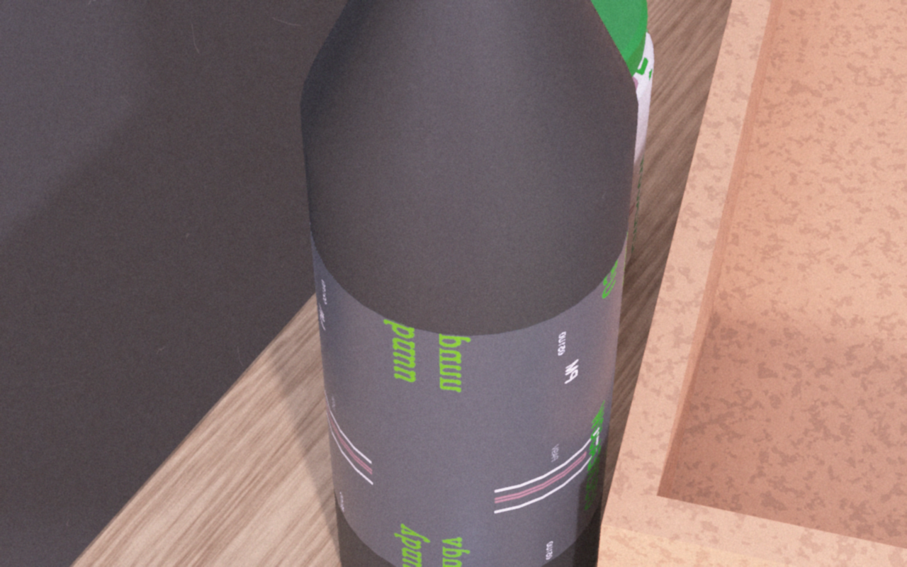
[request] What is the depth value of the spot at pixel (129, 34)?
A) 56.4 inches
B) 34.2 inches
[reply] B)
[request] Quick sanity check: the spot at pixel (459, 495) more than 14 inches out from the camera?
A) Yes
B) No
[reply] A)
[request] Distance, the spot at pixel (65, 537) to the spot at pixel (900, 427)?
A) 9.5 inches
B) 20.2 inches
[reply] B)
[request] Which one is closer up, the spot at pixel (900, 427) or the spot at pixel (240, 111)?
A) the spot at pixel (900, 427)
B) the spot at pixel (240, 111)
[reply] A)
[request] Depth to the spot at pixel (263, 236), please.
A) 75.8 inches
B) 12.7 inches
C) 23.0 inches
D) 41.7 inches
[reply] D)
